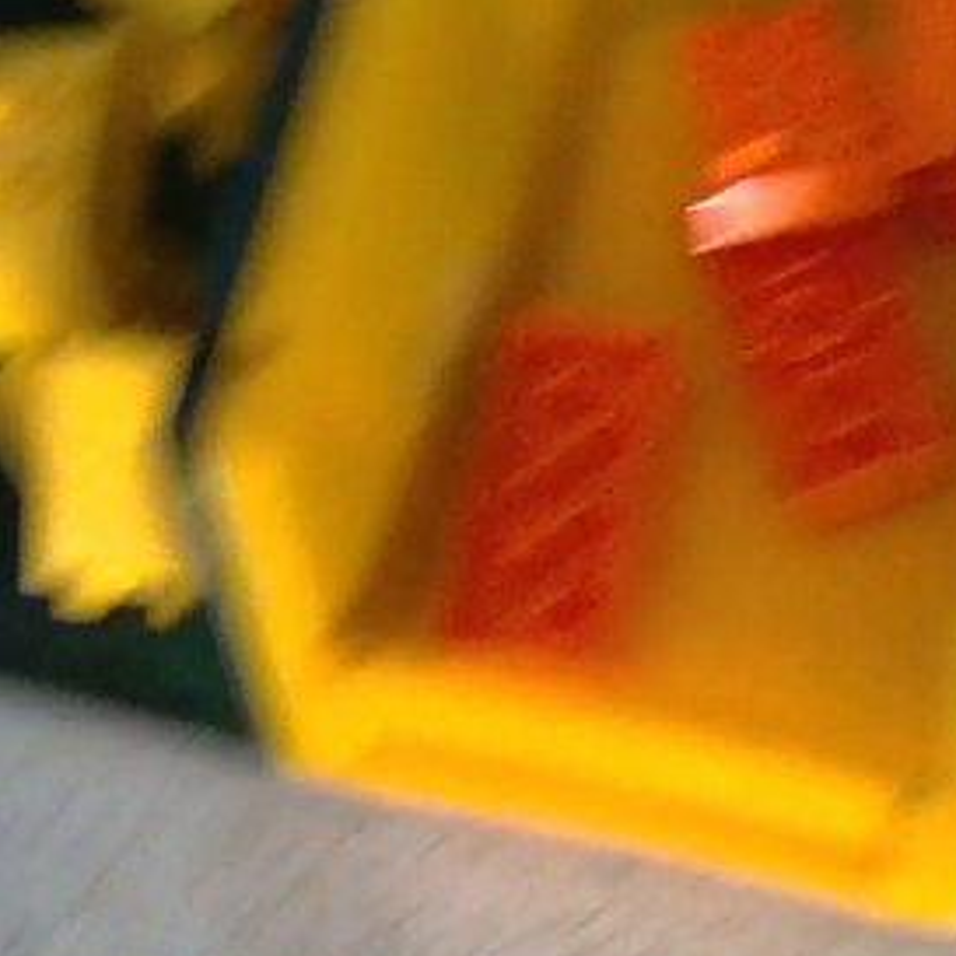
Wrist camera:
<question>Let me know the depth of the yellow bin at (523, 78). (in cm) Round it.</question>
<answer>approx. 25 cm</answer>
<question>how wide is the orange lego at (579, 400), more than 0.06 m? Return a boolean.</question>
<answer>false</answer>
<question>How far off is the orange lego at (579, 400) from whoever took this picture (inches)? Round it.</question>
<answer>approx. 10 in</answer>
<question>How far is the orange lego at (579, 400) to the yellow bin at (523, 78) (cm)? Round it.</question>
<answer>approx. 6 cm</answer>
